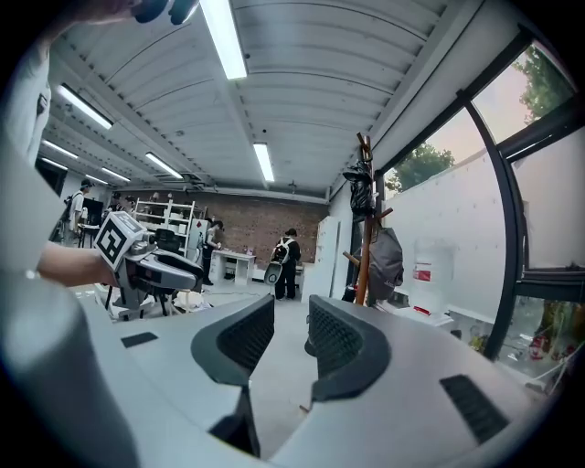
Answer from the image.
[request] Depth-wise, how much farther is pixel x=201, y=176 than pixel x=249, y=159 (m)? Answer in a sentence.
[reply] It's 0.67 m deeper.
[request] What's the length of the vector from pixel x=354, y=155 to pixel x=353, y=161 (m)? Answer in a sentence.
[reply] They're about 0.10 m apart.
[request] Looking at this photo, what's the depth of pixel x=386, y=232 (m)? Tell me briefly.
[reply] 0.41 m or so.
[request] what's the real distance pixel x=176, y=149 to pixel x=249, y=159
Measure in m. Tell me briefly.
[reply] ~1.71 m
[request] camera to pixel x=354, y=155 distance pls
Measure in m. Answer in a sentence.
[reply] It's 2.17 m away.
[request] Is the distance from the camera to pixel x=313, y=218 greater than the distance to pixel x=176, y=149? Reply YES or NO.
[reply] YES
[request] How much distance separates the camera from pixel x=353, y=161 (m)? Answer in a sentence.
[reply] Pixel x=353, y=161 sits about 2.22 m away.
